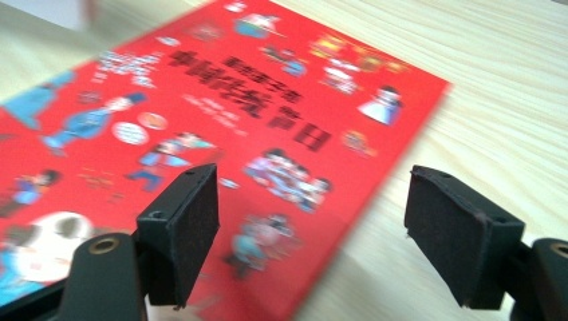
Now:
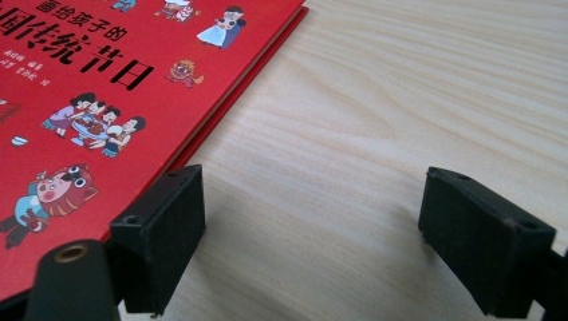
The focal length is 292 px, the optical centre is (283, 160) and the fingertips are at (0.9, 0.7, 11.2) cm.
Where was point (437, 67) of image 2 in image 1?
out of view
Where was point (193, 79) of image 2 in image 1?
[364, 150]
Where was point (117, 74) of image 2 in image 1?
[299, 134]
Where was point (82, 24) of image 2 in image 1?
[262, 83]
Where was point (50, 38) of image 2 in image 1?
[238, 92]
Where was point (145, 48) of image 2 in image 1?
[318, 114]
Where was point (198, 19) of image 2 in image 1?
[360, 94]
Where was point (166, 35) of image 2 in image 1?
[335, 105]
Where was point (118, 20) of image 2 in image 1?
[292, 84]
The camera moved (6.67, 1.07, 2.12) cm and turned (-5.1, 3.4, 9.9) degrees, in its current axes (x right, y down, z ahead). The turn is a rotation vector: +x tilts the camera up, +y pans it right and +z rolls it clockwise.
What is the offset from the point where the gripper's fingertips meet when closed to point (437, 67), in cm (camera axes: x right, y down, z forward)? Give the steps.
Match in image 1: out of view, so can't triangulate
Depth by eye ≈ 14.1 cm
Right of the camera = (x - centre x) × depth / focal length = (437 - 283) × 14.1 / 292 = 7.4 cm
Down from the camera = (y - centre y) × depth / focal length = (67 - 160) × 14.1 / 292 = -4.5 cm
From the fingertips = (right, down, depth) - fingertips = (7.4, -4.5, 14.1) - (0.9, 0.7, 11.2) = (6.5, -5.2, 2.9) cm
Between the fingers? no
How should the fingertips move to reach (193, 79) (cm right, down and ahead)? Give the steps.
Match in image 1: (364, 150)
Lens distortion: small
With the camera's turn undone = (364, 150) rotated by (5.1, -3.4, -9.9) degrees = (341, 112)
Disparity in x = 341 - 193 = 148 px
Pixels from centre = 341 - 283 = 58 px
Depth = (focal length × move right - pixels from centre × move ahead) / disparity = (292 × 6.67 - 58 × 2.12) / 148 = (1947.64 - 122.96) / 148 = 1824.68 / 148 = 12.3 cm
Right of the camera = (x - centre x) × depth / focal length = (193 - 283) × 12.3 / 292 = -3.8 cm
Down from the camera = (y - centre y) × depth / focal length = (79 - 160) × 12.3 / 292 = -3.4 cm
From the fingertips = (right, down, depth) - fingertips = (-3.8, -3.4, 12.3) - (0.9, 0.7, 11.2) = (-4.7, -4.1, 1.1) cm
Between the fingers? no
